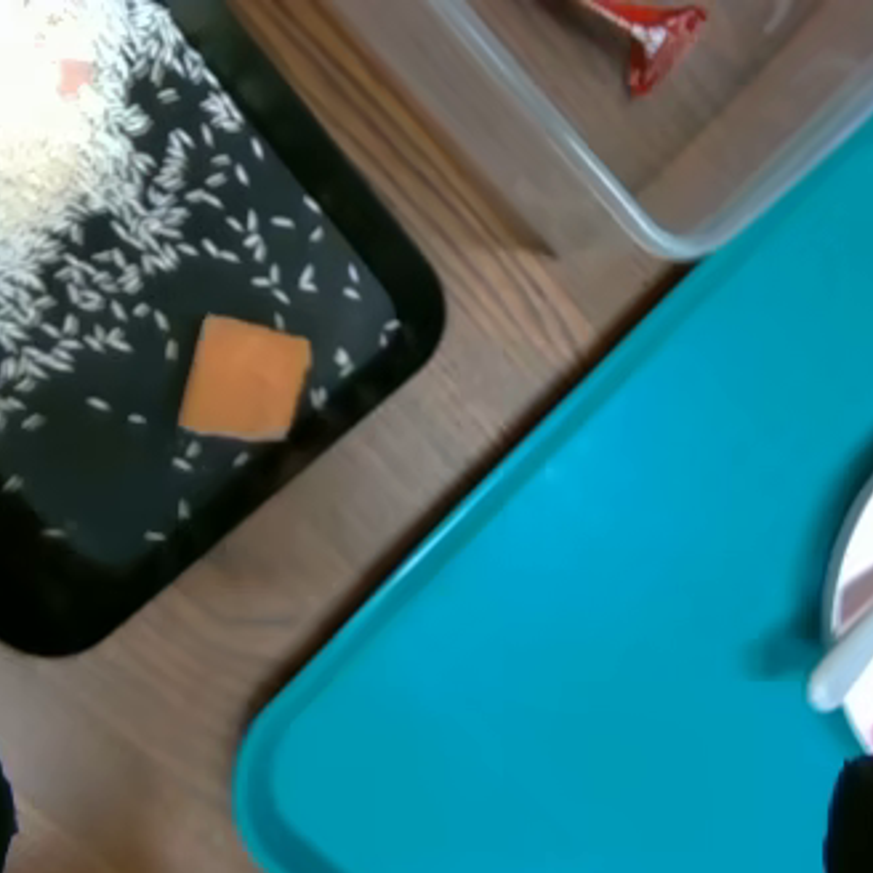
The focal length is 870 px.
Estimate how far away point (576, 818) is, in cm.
36.4
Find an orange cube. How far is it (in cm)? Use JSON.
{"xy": [248, 357], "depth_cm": 29.4}
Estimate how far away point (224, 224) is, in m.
0.31
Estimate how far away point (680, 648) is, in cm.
36.2
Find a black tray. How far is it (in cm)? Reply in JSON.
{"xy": [49, 581], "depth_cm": 31.1}
